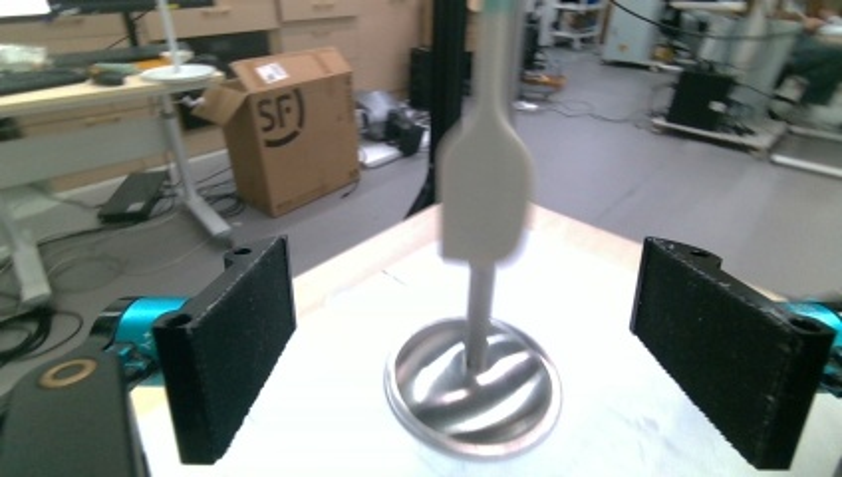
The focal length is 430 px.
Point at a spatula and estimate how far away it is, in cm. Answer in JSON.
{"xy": [483, 167], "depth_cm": 21.7}
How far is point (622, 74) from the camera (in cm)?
445.8
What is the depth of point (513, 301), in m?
0.457
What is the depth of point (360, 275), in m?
0.494
